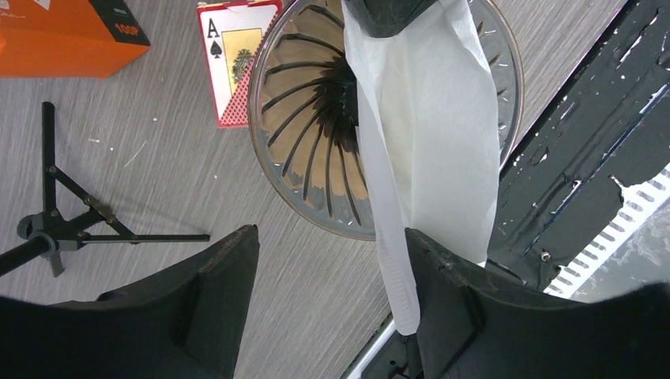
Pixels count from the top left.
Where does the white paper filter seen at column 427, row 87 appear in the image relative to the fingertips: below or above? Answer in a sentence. The white paper filter seen at column 427, row 87 appears above the fingertips in the image.
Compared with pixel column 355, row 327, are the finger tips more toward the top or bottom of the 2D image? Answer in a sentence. The finger tips are closer to the top edge than pixel column 355, row 327.
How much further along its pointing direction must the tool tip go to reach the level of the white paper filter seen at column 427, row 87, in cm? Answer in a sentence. Looking down the gripper's axis, the fingertips are behind the white paper filter seen at column 427, row 87 by 2.5 centimeters.
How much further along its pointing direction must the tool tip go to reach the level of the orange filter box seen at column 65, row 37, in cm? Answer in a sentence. Looking down the gripper's axis, the fingertips are behind the orange filter box seen at column 65, row 37 by 11.7 centimeters.
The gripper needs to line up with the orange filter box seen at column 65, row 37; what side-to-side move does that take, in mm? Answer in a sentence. The side-to-side move that centers the gripper on the orange filter box seen at column 65, row 37 is 157 millimeters to the left.
